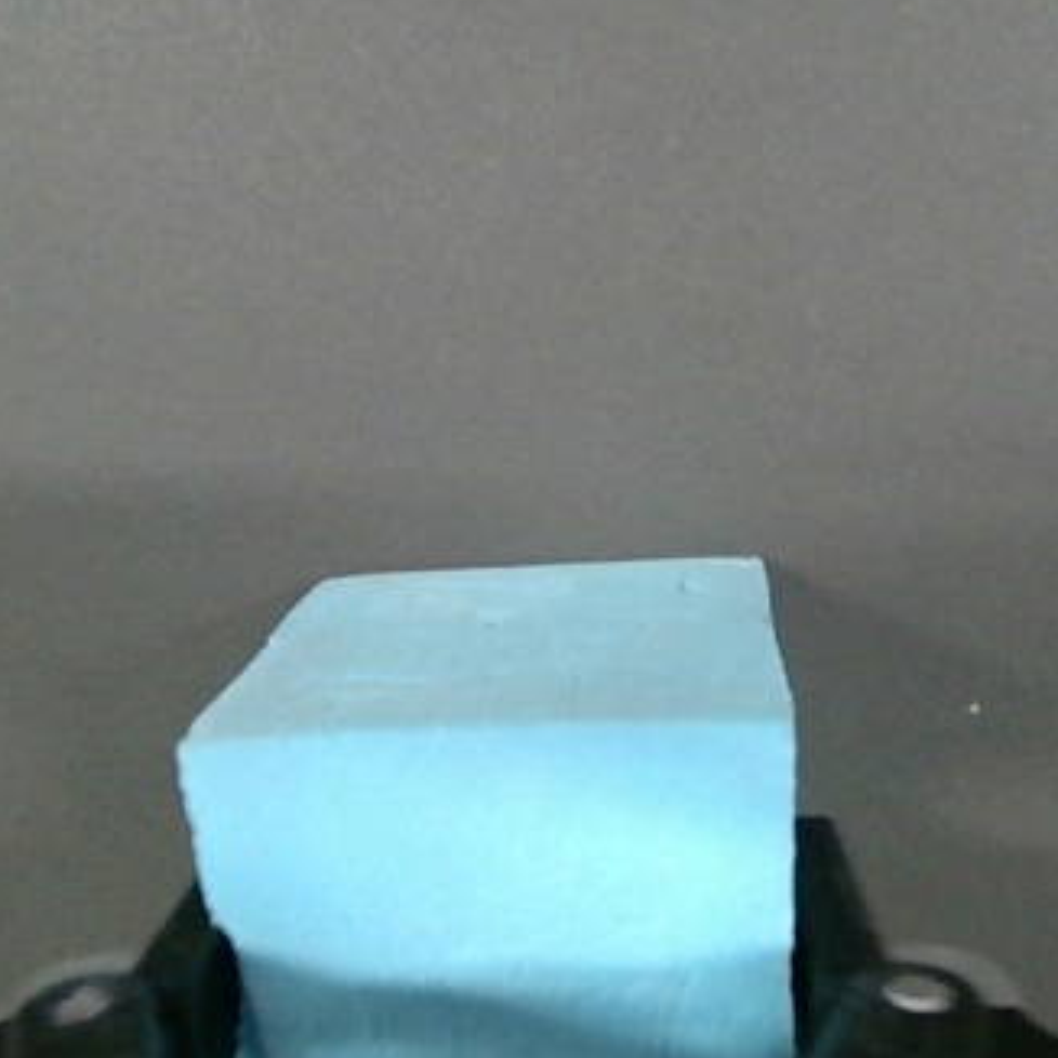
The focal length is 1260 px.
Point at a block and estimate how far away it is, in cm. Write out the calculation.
Position in the image: (488, 796)
Opposite edges: (206, 889), (790, 889)
Size in the image = 790 - 206 = 584 px
Actual size ≈ 6.0 cm
Distance from the camera = focal length * actual size / size in the image = 1260 * 6.0 / 584 = 12.9 cm
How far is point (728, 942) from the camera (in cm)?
12.8
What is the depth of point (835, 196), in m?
0.17
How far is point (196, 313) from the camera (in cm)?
17.2
